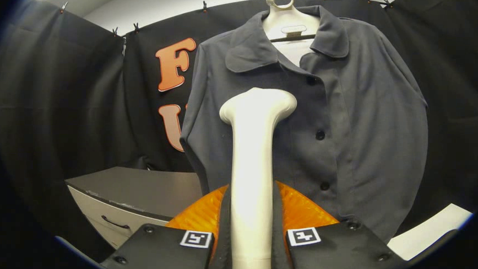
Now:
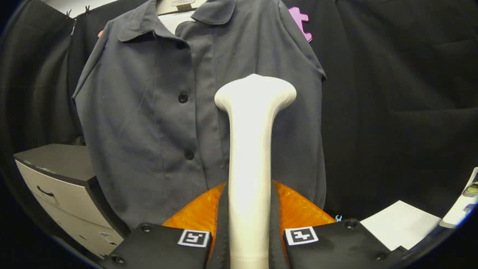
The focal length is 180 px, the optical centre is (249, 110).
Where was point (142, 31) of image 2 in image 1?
[263, 62]
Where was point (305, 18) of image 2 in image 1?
hidden
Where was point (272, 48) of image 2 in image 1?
[386, 81]
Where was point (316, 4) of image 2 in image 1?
[370, 14]
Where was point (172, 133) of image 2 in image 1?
[312, 169]
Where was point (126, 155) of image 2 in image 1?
hidden
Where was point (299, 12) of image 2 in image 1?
hidden
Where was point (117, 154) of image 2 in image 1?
hidden
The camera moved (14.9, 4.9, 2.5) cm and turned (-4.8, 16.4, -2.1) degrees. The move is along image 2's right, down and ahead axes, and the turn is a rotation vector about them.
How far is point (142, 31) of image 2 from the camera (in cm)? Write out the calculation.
In image 1: (263, 62)
Lens distortion: too large to triangulate
Depth by eye ≈ 28.0 cm
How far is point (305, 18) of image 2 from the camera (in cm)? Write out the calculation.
In image 1: hidden, so can't triangulate
Depth by eye ≈ 105.4 cm
